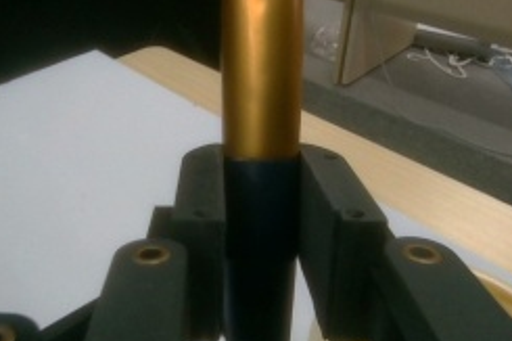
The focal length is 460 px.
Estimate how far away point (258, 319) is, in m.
0.085
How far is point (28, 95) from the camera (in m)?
0.503
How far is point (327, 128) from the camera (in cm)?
47.0
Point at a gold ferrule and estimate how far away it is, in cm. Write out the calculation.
Position in the image: (262, 28)
Edge pixels: (222, 41), (301, 41)
Span in pixels = 301 - 222 = 79 px
Real span ≈ 1.5 cm
Depth = focal length × real span / span in pixels = 460 × 1.5 / 79 = 8.7 cm
